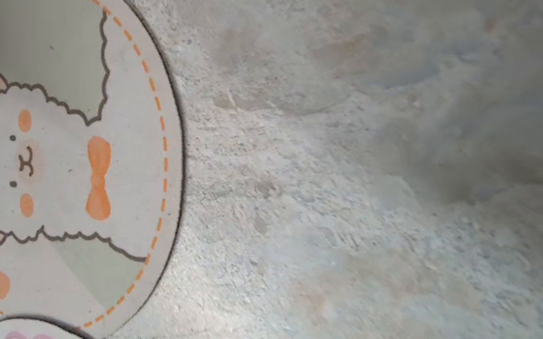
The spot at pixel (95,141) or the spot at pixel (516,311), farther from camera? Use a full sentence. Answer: Between the spot at pixel (95,141) and the spot at pixel (516,311), the more distant from the lens is the spot at pixel (95,141).
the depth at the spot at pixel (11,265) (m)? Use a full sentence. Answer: In this image, the depth of the spot at pixel (11,265) is roughly 0.221 meters.
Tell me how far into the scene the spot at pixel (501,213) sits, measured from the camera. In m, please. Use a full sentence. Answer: Along the camera's viewing axis, the spot at pixel (501,213) is 0.160 meters out.
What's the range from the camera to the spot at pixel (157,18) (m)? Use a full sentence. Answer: The camera is separated from the spot at pixel (157,18) by 0.183 meters.
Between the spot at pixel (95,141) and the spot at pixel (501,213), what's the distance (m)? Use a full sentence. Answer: The Euclidean distance from the spot at pixel (95,141) to the spot at pixel (501,213) measures 0.152 meters.
